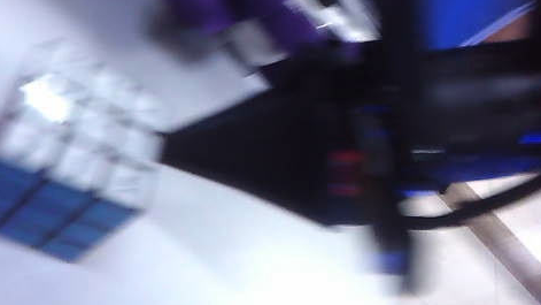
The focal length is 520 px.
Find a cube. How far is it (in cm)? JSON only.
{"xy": [62, 164], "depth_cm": 18.1}
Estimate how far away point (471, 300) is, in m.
1.905
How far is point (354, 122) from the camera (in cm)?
19.1
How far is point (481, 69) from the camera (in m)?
0.206
